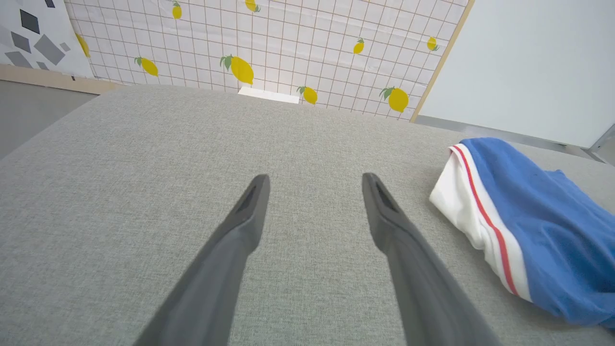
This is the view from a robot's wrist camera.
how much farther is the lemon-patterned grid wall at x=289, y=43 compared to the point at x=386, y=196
680 millimetres
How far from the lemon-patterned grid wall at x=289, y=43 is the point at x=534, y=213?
766 millimetres
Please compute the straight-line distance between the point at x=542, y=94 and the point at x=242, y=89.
1336 millimetres
